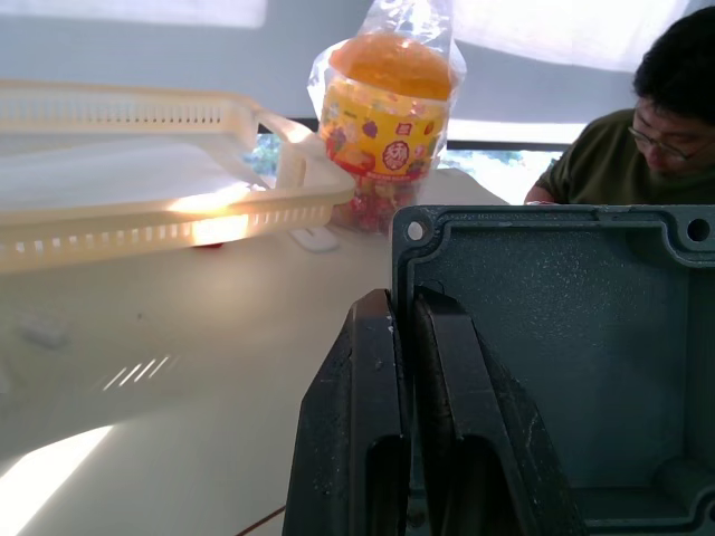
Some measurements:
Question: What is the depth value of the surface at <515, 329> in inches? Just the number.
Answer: 4

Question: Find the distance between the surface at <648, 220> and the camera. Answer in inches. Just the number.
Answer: 4

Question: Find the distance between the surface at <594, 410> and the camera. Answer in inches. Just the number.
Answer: 4

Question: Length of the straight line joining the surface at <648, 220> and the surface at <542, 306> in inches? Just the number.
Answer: 1

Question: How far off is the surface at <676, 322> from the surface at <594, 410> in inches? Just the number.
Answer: 1

